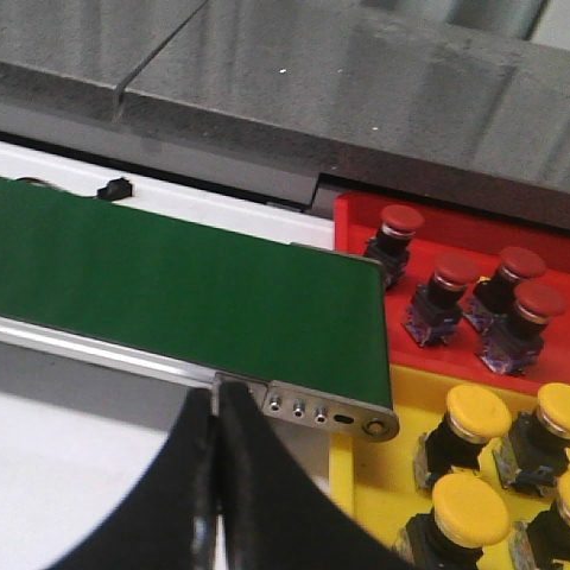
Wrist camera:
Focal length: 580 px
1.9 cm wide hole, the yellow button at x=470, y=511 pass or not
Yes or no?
no
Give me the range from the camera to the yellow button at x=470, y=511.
29.4 cm
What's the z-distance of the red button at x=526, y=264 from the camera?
48.3 cm
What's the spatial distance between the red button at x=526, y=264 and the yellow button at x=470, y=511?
26.0 cm
